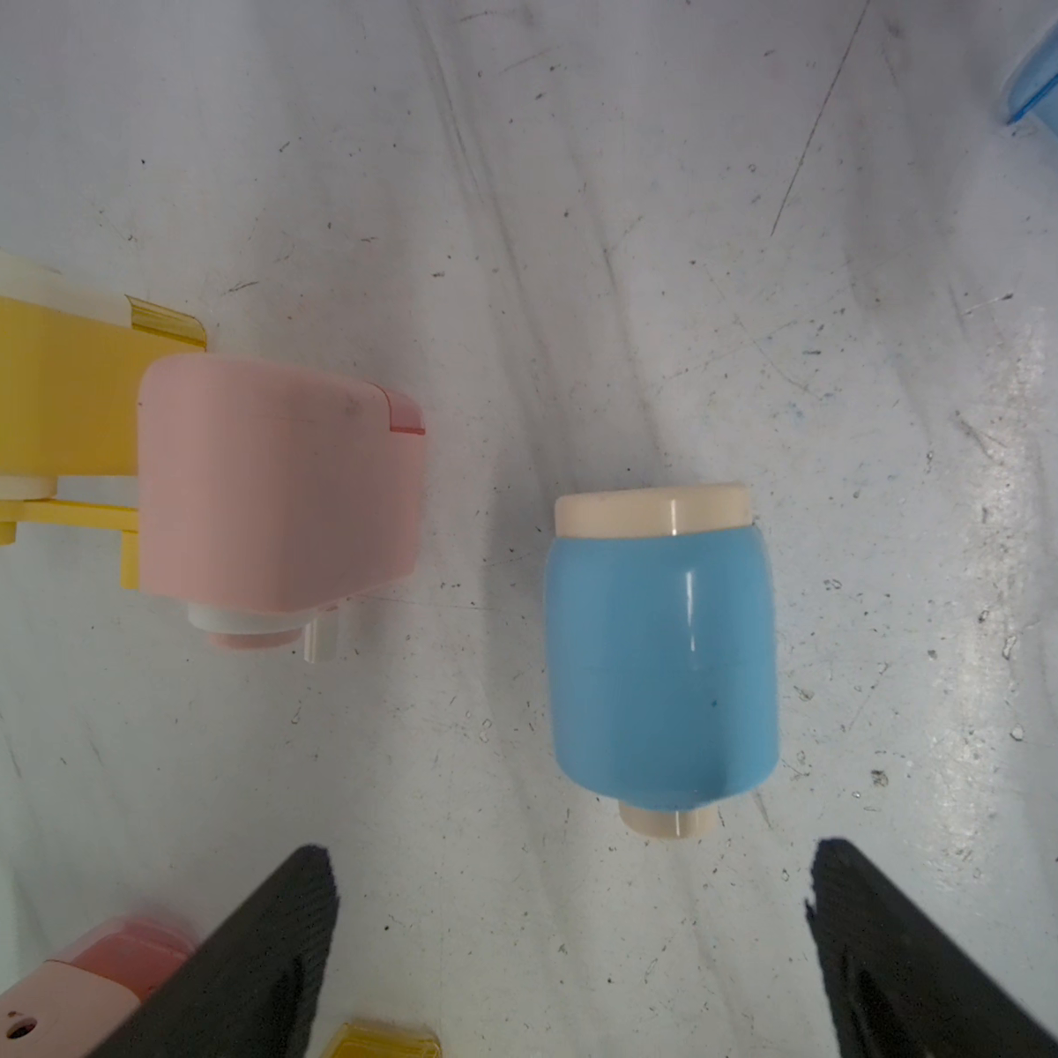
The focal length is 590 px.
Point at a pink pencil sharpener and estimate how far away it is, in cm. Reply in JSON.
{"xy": [281, 457], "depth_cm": 15.2}
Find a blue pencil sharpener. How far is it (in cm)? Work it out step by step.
Location: (663, 641)
Endpoints: (549, 671), (775, 656)
Span in pixels = √((775 − 549)² + (671 − 656)²) = 226 px
Actual span ≈ 5.0 cm
Depth = focal length × actual span / span in pixels = 590 × 5.0 / 226 = 13.1 cm
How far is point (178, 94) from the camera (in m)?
0.23
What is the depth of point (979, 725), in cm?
18.6
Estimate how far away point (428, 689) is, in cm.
22.6
